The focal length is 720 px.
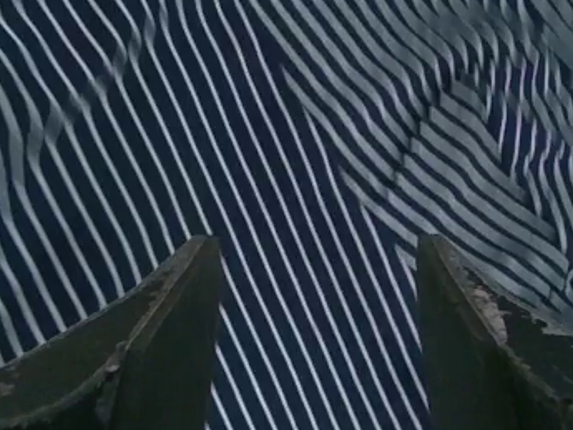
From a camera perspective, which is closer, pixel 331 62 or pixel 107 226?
pixel 107 226

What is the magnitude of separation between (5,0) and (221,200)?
86 millimetres

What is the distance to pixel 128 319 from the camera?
101 mm

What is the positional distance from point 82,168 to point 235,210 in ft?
0.155

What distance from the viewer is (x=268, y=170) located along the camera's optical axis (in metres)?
0.231

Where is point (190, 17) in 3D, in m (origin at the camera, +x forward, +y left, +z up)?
(0.226, 0.030, 0.063)

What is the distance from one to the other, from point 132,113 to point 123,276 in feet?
0.159

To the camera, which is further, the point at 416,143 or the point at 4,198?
the point at 416,143

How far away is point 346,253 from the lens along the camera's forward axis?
0.784ft

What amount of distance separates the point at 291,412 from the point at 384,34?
131 millimetres

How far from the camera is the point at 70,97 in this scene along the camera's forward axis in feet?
0.699

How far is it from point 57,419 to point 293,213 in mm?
172

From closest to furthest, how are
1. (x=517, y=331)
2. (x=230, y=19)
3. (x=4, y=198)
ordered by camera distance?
(x=517, y=331), (x=4, y=198), (x=230, y=19)

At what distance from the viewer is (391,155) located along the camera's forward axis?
0.804 feet

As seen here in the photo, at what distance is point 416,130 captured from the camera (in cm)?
24.9

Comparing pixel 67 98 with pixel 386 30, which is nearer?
pixel 67 98

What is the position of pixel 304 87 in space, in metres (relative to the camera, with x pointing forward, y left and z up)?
(0.236, -0.006, 0.043)

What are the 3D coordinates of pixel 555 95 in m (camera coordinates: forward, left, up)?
(0.269, -0.104, 0.046)

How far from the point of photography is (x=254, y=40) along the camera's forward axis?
0.762 feet

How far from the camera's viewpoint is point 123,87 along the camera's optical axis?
21.8cm

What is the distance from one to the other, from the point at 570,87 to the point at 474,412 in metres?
0.220

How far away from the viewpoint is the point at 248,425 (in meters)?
0.228

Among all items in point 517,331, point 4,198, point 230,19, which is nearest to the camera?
point 517,331
